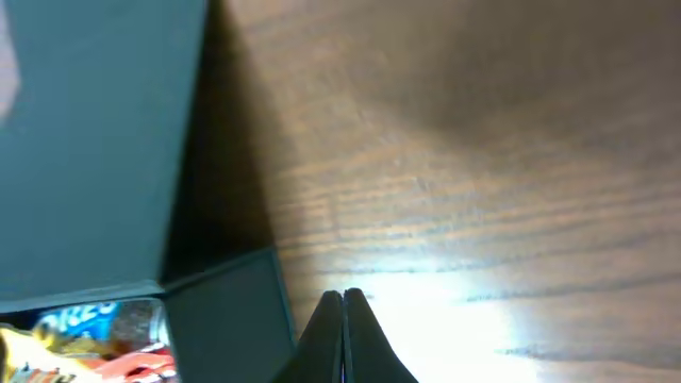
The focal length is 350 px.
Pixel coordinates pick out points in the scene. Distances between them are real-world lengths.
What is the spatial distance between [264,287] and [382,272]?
0.06 meters

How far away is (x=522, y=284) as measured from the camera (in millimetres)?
156

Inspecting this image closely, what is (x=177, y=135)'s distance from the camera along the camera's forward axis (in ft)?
0.52

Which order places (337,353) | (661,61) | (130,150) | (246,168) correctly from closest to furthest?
(337,353)
(661,61)
(130,150)
(246,168)

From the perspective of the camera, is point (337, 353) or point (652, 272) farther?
point (652, 272)

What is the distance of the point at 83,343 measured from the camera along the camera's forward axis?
195 millimetres

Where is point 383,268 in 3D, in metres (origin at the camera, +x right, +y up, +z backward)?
(0.024, -0.041, -0.180)

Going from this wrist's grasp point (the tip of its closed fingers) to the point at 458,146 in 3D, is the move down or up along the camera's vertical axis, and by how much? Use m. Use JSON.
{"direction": "up", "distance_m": 0.055}

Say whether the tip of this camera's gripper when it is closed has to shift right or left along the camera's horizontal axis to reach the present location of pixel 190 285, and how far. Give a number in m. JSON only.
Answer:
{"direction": "left", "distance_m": 0.061}

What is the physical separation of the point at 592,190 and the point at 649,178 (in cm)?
2.0

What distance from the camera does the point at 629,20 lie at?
5.31 inches

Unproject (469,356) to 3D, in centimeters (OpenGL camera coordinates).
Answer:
(6.5, -8.2, -16.8)

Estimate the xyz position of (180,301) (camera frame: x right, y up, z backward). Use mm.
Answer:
(-63, -45, -138)

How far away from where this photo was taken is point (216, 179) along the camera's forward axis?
0.703ft

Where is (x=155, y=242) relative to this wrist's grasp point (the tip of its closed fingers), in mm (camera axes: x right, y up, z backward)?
(-70, 15, -38)

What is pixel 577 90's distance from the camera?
0.14 meters

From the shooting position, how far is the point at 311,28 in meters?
0.18

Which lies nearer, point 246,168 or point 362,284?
point 362,284

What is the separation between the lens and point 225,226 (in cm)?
21.5

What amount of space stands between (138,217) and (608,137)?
0.20 m

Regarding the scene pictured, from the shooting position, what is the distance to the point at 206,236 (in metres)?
0.22

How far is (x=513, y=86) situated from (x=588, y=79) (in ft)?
0.09

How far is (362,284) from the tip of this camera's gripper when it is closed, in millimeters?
92

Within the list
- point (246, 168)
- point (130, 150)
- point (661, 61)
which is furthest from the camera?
point (246, 168)

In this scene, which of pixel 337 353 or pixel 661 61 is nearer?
pixel 337 353

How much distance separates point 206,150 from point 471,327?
0.588 ft

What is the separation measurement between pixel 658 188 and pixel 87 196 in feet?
0.82
